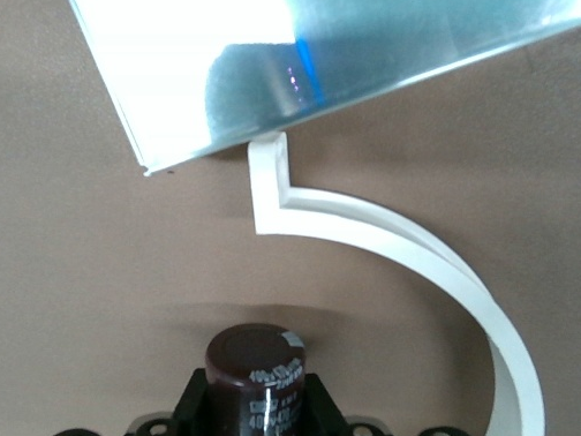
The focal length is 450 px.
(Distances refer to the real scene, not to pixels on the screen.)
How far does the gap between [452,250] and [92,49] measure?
4.62 inches

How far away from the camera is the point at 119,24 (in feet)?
0.33

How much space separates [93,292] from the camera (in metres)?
0.17

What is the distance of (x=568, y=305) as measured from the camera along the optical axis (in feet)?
0.48

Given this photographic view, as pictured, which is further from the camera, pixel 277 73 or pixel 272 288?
pixel 272 288

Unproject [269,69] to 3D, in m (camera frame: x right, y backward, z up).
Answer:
(-0.005, -0.100, 0.033)

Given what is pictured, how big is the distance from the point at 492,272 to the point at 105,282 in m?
0.14

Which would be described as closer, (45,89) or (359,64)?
(359,64)

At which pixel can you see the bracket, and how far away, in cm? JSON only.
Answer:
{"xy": [444, 278], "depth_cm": 12.4}

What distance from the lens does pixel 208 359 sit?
12.9 cm

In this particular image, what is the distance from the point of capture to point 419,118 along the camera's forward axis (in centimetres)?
13.7

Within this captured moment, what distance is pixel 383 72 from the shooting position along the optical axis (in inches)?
3.86

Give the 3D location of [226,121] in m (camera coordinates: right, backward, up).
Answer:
(-0.015, -0.105, 0.022)

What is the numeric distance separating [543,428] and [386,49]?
12.3 cm

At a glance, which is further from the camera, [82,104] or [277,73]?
[82,104]

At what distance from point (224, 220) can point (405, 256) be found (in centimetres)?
6.2

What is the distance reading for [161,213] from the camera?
0.505 feet

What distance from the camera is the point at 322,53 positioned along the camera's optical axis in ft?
0.32

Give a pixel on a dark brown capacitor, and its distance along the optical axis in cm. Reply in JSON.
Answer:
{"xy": [256, 404], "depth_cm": 12.1}
